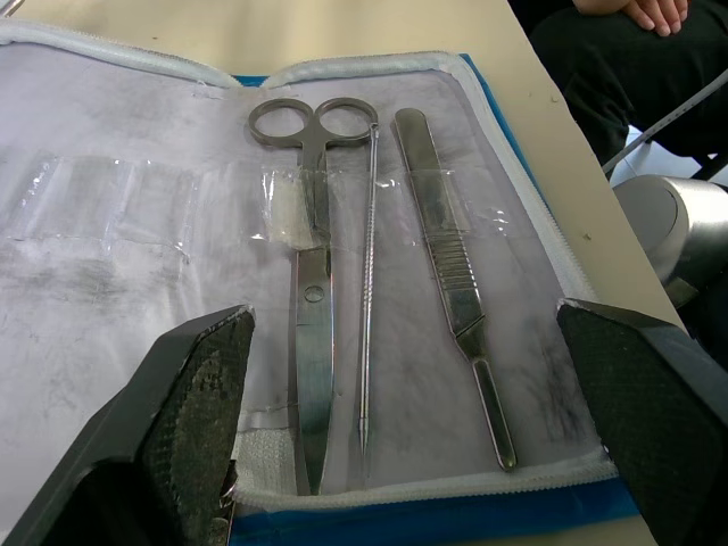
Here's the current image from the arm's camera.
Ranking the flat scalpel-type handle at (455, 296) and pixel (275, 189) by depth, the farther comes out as pixel (275, 189).
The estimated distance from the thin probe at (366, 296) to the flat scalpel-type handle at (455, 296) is 21 millimetres.
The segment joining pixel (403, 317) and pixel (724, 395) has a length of 61 millimetres.
